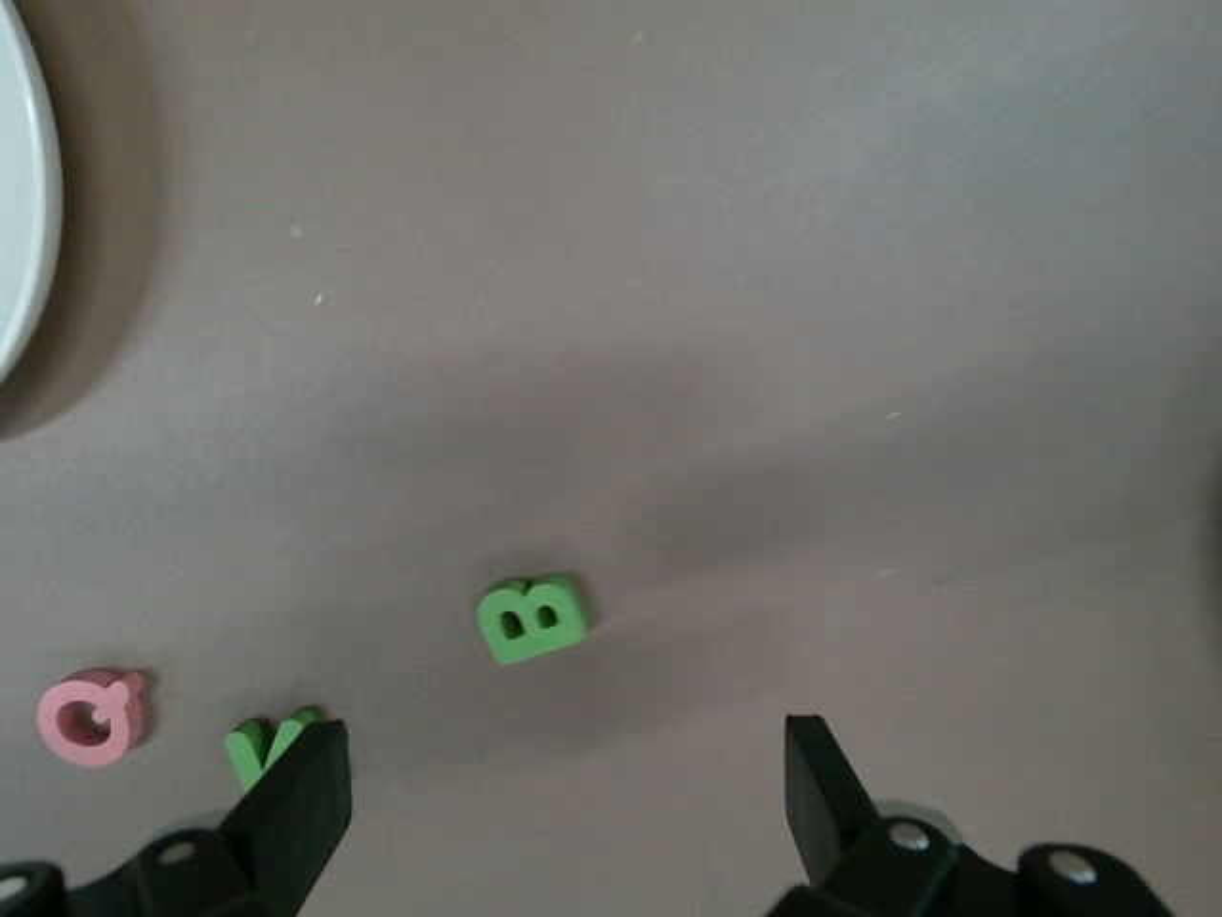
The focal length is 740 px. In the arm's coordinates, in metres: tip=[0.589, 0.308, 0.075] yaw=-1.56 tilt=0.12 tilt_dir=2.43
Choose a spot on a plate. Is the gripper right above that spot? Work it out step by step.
Plate: pixel (31, 201)
Where the gripper would land: (598, 597)
Offset right in the picture ≈ -0.159 m
Offset up in the picture ≈ 0.125 m
Picture right, in the arm's axes = (cos(yaw), sin(yaw)) = (cos(-1.56), sin(-1.56)) = (0.011, -1.000)
Picture up, in the arm's axes = (-sin(yaw), cos(yaw)) = (1.000, 0.011)
Move = offset right × picture right + offset up × picture up = -0.159 × (0.011, -1.000) + 0.125 × (1.000, 0.011) = (0.123, 0.160) m
Target = tip + move = (0.589, 0.308) + (0.123, 0.160) = (0.712, 0.468) m
Length of the move = √(0.123² + 0.160²) = 0.202 m
Lined up (within 0.02 m)? 0.202 ≥ 0.02, so no
